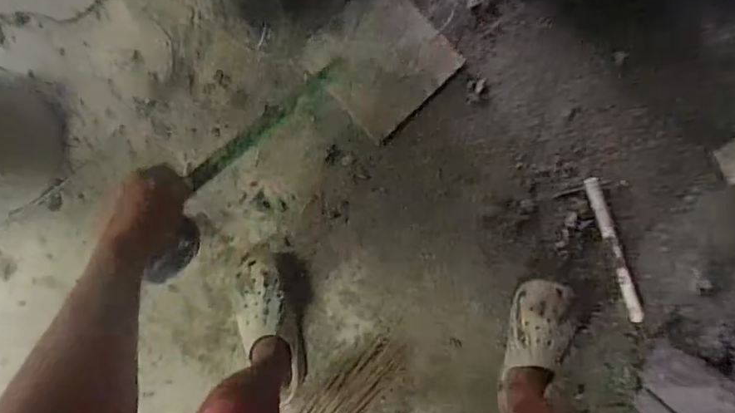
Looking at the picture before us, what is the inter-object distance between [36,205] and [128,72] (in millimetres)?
309

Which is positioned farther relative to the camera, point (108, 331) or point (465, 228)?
point (465, 228)

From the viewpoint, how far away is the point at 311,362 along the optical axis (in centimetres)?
104.2

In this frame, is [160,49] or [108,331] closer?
[108,331]

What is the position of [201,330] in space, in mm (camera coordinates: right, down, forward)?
(-324, 241, 1032)

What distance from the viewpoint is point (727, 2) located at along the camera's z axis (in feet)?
3.168

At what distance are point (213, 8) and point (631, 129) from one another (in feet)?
2.688

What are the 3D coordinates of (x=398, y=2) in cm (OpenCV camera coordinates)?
(5.7, -37.7, 98.1)

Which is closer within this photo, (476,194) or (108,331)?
(108,331)

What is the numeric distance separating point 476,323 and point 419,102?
1.474 feet

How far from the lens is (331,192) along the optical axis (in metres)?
1.001

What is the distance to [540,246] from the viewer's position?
3.436ft

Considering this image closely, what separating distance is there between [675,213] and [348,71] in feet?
2.242

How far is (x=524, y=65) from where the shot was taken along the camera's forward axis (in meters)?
0.999

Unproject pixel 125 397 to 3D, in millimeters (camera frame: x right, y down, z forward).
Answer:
(-163, 129, 357)

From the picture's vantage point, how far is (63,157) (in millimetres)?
995

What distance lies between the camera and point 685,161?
1035mm

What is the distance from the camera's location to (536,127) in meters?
1.017

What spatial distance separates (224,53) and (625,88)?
753 mm

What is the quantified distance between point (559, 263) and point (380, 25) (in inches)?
22.34

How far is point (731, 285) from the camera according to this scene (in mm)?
1036
